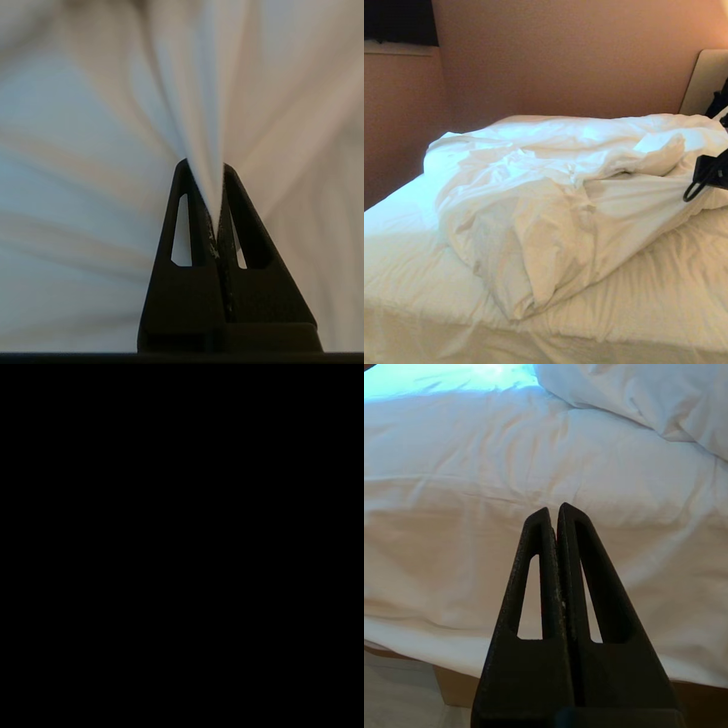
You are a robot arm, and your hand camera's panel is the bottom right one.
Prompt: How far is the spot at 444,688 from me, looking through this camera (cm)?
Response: 74.5 cm

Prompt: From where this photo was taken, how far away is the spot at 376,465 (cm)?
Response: 43.9 cm

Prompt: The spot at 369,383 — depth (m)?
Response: 0.576 m

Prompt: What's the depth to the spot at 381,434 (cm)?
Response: 45.8 cm

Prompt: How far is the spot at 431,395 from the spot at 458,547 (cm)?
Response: 21.9 cm

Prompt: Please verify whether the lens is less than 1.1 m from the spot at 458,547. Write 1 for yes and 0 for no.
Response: 1

